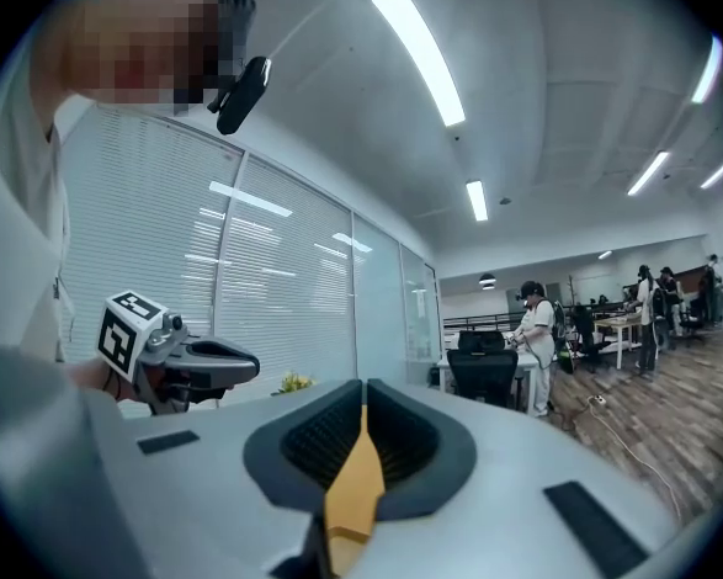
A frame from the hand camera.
Q: From the viewpoint of this shot, is point (466, 318) under 8.9 metres away?
Options: No | Yes
A: Yes
Q: Point (409, 255) further away than point (519, 383)?
Options: No | Yes
A: Yes
Q: Which object lies further away from the lens, point (388, 345) or point (308, 286)?
Options: point (308, 286) | point (388, 345)
A: point (388, 345)
Q: Depth of point (251, 161) from the viewer?
Options: 0.52 metres | 1.47 metres | 0.73 metres | 1.04 metres
A: 1.04 metres
Q: Depth to point (272, 391), please.
Options: 0.98 metres | 0.61 metres
A: 0.98 metres
Q: Estimate the real-world distance between point (388, 345) and point (272, 391).
Options: 0.92 metres | 2.17 metres | 3.34 metres | 1.41 metres
A: 1.41 metres
